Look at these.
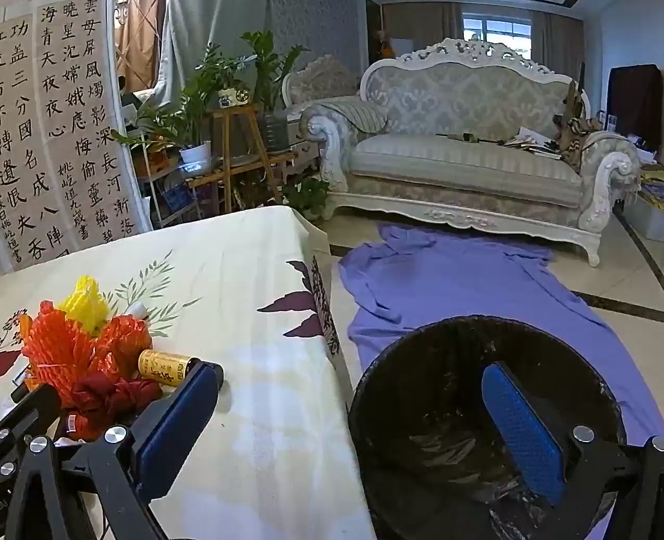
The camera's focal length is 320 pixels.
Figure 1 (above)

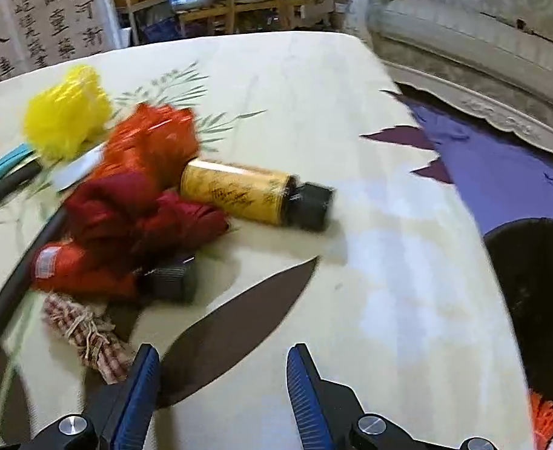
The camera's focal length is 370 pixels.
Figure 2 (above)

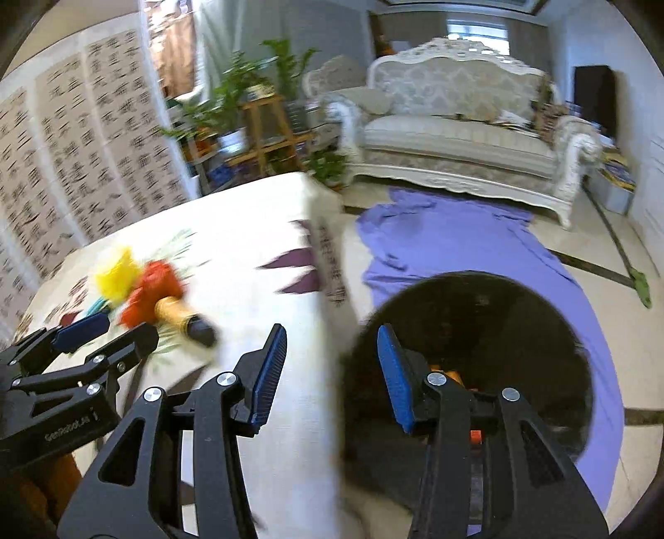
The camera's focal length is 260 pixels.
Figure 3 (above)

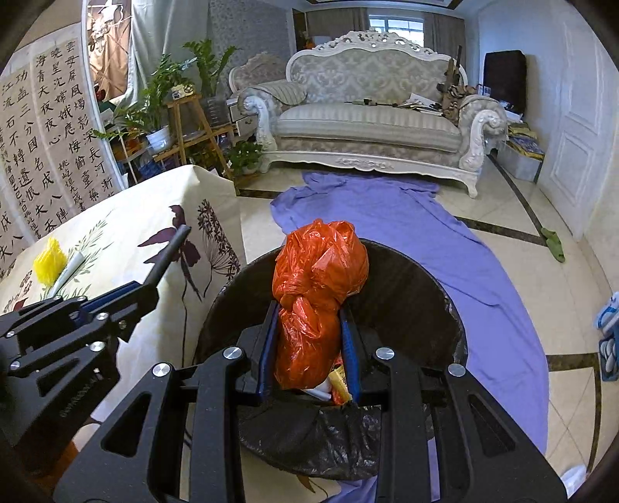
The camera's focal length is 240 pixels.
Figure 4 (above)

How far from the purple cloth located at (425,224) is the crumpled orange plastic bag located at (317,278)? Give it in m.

1.25 m

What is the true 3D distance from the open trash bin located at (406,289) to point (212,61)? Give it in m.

1.66 m

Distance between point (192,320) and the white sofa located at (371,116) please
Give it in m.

1.52 m

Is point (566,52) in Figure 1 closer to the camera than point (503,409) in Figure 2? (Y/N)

N

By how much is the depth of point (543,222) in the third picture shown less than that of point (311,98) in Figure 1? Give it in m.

1.86 m

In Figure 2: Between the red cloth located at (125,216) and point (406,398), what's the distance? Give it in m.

0.12 m

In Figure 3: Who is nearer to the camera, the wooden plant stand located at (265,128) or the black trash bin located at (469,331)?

the black trash bin

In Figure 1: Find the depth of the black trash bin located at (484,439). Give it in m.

0.34 m

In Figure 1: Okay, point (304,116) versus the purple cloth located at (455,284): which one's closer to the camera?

the purple cloth located at (455,284)

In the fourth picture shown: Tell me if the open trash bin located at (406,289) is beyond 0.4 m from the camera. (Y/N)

N

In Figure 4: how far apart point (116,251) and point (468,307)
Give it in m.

1.06 m

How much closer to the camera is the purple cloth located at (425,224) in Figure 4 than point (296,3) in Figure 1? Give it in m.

1.49 m

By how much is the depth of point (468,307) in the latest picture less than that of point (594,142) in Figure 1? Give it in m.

0.33 m

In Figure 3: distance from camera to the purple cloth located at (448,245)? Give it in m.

1.16 m

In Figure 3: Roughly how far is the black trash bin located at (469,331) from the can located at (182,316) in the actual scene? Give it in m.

0.34 m

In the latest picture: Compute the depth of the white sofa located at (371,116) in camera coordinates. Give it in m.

1.31 m

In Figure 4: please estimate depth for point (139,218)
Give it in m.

0.28 m

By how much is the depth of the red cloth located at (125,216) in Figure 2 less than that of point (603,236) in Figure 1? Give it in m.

1.44 m

